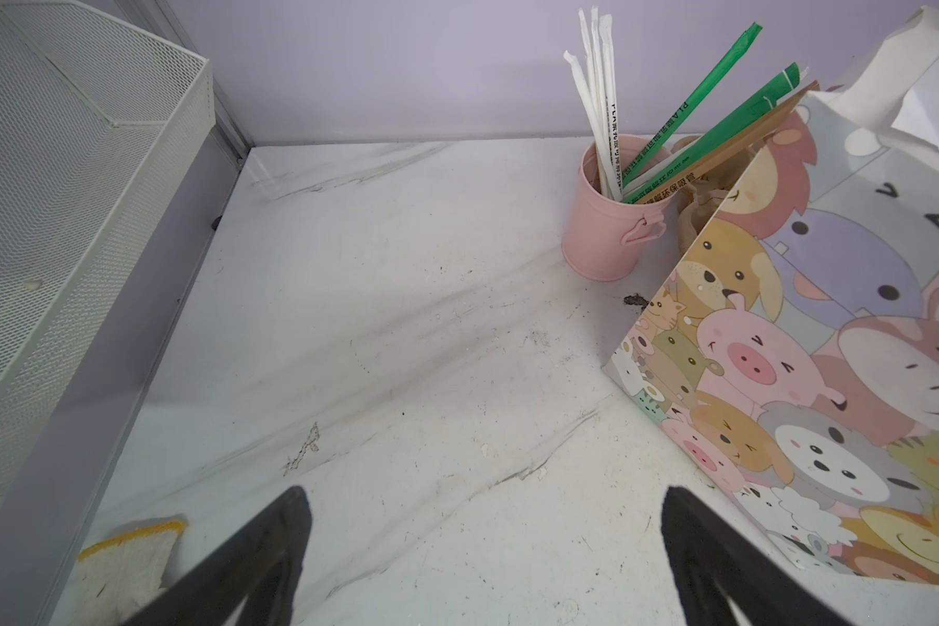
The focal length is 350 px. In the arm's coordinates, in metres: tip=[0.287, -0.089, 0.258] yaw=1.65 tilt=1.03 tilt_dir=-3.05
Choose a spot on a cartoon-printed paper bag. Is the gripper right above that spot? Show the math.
Cartoon-printed paper bag: pixel (807, 357)
Where the gripper would land: (491, 537)
Gap right in the image ≈ 0.156 m
Gap up in the image ≈ 0.064 m
Image right, in the arm's axes = (cos(yaw), sin(yaw)) = (cos(1.65), sin(1.65)) = (-0.079, 0.997)
Image up, in the arm's axes = (-sin(yaw), cos(yaw)) = (-0.997, -0.079)
Move = gap right × image right + gap up × image up = 0.156 × (-0.079, 0.997) + 0.064 × (-0.997, -0.079) = (-0.076, 0.150) m
Target = tip + move = (0.287, -0.089) + (-0.076, 0.150) = (0.211, 0.061) m
Length of the move = √((-0.076)² + 0.150²) = 0.168 m
Lined up (within 0.02 m)? 0.168 ≥ 0.02, so no
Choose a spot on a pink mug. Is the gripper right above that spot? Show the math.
Pink mug: pixel (609, 231)
Where the gripper would land: (491, 537)
Gap right in the image ≈ 0.119 m
Gap up in the image ≈ 0.237 m
Image right, in the arm's axes = (cos(yaw), sin(yaw)) = (cos(1.65), sin(1.65)) = (-0.079, 0.997)
Image up, in the arm's axes = (-sin(yaw), cos(yaw)) = (-0.997, -0.079)
Move = gap right × image right + gap up × image up = 0.119 × (-0.079, 0.997) + 0.237 × (-0.997, -0.079) = (-0.246, 0.100) m
Target = tip + move = (0.287, -0.089) + (-0.246, 0.100) = (0.041, 0.011) m
Length of the move = √((-0.246)² + 0.100²) = 0.266 m
Lined up (within 0.02 m)? 0.266 ≥ 0.02, so no
